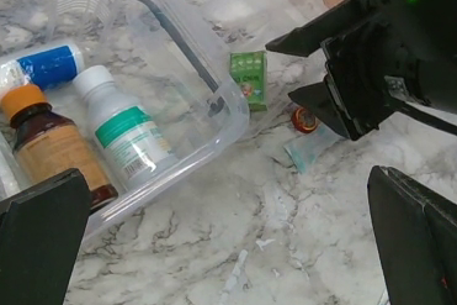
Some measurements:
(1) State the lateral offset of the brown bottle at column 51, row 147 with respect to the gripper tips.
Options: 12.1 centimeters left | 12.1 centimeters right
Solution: 12.1 centimeters left
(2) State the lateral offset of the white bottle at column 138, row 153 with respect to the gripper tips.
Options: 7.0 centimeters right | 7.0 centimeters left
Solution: 7.0 centimeters left
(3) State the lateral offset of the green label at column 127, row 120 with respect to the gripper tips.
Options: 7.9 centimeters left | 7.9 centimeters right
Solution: 7.9 centimeters left
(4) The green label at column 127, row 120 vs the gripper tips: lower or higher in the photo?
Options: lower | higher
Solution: higher
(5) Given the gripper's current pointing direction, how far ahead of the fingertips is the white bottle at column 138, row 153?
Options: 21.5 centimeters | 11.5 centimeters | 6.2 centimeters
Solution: 11.5 centimeters
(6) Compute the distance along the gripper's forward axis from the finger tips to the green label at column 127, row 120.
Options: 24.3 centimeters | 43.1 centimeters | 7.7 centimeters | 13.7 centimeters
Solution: 13.7 centimeters
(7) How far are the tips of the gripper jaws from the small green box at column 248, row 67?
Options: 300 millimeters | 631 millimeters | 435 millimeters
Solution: 300 millimeters
